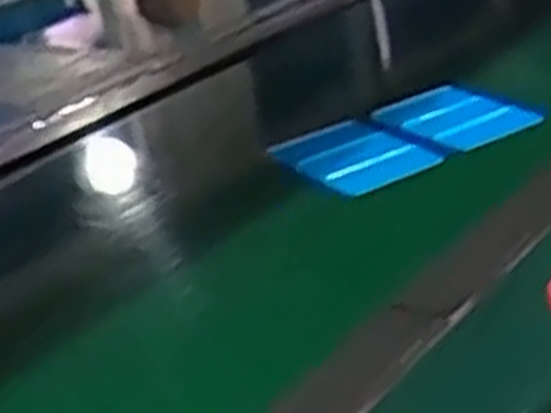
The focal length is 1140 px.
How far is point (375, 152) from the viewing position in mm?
851

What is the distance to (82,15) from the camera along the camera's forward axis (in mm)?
2438

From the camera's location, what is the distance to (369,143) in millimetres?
870

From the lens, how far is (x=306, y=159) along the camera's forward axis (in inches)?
33.38

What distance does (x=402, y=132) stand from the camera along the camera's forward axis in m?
0.882
